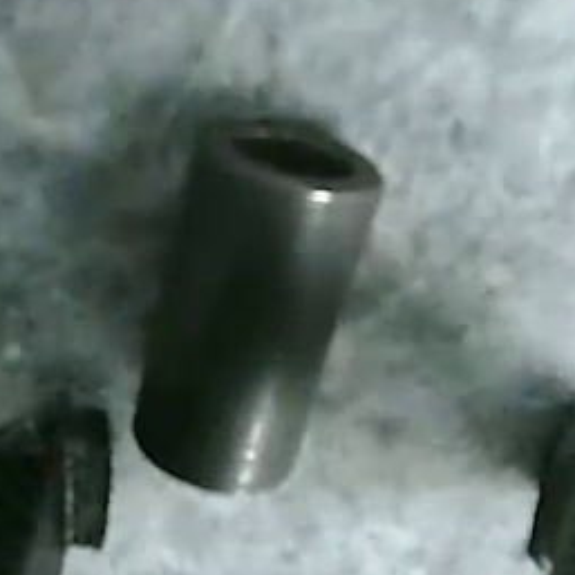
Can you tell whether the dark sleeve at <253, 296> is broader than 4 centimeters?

No.

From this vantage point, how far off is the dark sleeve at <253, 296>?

104 millimeters.

